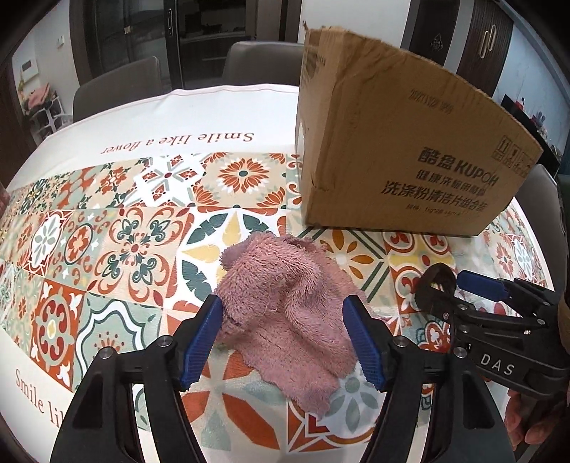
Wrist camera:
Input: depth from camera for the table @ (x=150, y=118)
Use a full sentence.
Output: The table @ (x=150, y=118) is at a depth of 32 centimetres.
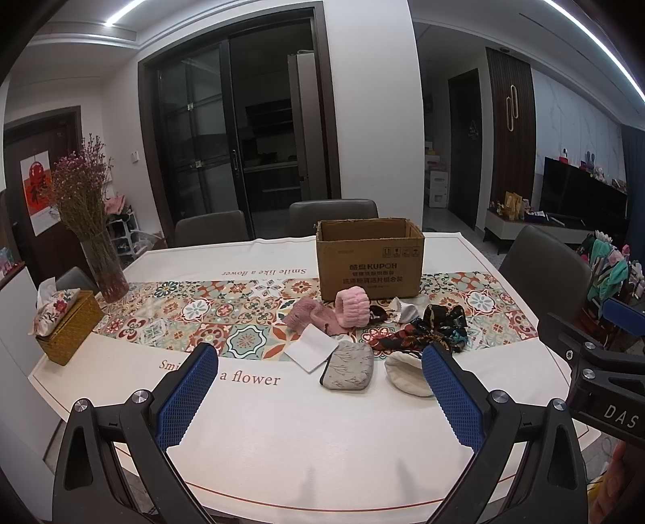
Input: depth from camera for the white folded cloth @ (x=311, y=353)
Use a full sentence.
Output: The white folded cloth @ (x=311, y=353) is at a depth of 45 centimetres.
